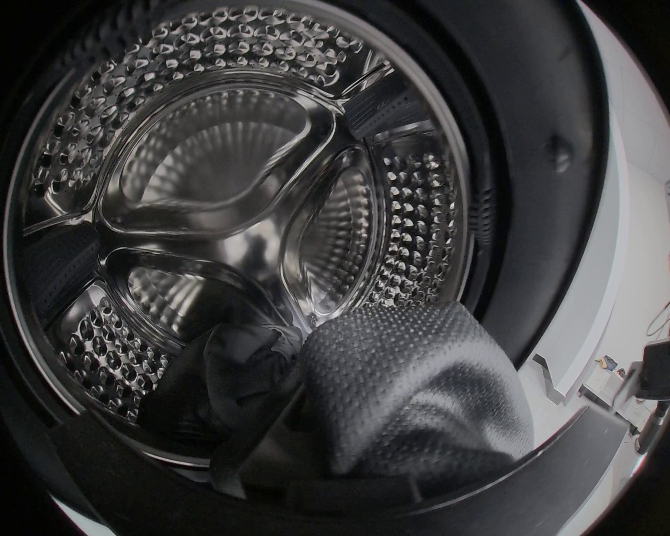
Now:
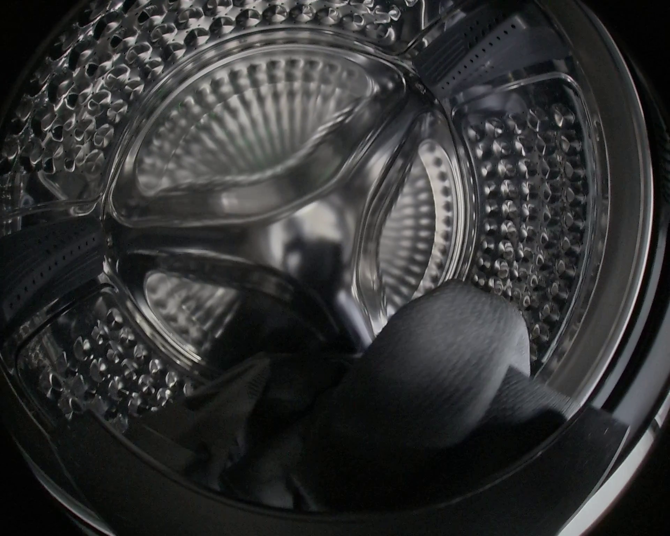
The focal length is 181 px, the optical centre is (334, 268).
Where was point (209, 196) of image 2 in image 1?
[181, 213]
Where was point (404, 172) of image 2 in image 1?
[325, 196]
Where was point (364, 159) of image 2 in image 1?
[295, 187]
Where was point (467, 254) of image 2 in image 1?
[378, 254]
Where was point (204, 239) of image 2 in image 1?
[177, 243]
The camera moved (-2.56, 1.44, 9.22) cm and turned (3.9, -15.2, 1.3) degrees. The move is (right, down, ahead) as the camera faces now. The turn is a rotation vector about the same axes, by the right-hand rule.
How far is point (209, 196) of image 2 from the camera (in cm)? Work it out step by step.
Match in image 1: (181, 213)
Lens distortion: too large to triangulate
Estimated depth ≈ 14.0 cm
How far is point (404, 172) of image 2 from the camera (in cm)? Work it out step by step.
Match in image 1: (325, 196)
Lens distortion: too large to triangulate
Estimated depth ≈ 18.3 cm
